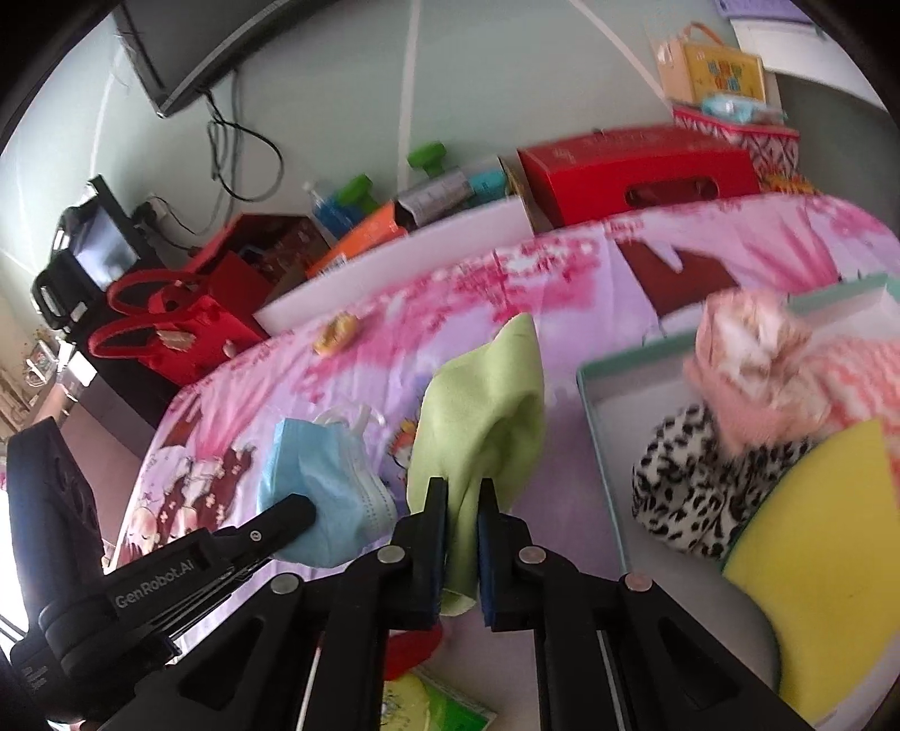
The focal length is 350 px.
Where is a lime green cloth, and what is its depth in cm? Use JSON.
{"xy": [482, 407], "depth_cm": 11.6}
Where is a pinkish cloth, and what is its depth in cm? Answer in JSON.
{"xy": [745, 371], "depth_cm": 8.7}
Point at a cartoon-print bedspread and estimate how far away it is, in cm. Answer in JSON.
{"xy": [604, 288], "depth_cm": 23.8}
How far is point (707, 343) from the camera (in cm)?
10.1
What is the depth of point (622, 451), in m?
0.154
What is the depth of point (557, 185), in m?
0.353
